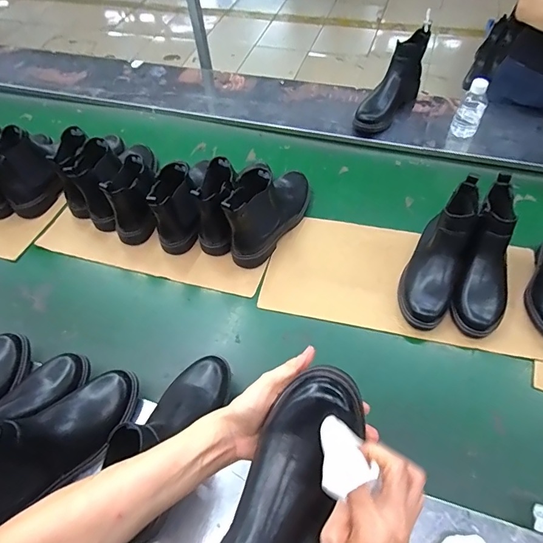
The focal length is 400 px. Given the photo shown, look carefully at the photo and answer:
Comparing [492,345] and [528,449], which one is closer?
[528,449]

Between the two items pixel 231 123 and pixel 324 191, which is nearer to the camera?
pixel 324 191

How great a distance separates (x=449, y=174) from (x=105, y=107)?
1010 millimetres

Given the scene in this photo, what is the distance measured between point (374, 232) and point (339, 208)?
0.127 m

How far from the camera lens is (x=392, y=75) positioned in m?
1.031

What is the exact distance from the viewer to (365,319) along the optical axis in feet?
2.493

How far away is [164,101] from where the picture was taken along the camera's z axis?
50.28 inches

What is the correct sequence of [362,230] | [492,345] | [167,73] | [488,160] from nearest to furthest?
[492,345] < [362,230] < [488,160] < [167,73]

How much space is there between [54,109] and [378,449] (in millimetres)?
1331

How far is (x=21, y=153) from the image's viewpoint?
916 millimetres

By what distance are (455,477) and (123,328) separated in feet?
2.106

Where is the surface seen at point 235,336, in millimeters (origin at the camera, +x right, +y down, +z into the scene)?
(-67, 122, 761)

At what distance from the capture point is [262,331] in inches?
30.12

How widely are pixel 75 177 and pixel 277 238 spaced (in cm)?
44.2

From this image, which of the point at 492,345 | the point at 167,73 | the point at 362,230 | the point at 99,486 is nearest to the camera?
the point at 99,486

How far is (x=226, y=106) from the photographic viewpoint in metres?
1.180

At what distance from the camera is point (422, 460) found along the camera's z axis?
636 mm

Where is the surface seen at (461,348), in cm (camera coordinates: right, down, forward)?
(34.0, 13.7, 72.0)

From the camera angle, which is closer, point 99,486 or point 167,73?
point 99,486

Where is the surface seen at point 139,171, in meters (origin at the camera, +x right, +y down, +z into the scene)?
(-0.270, -0.204, 0.824)

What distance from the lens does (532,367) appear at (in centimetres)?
68.5

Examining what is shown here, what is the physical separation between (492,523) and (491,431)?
13.8cm

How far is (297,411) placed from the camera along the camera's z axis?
1.128ft
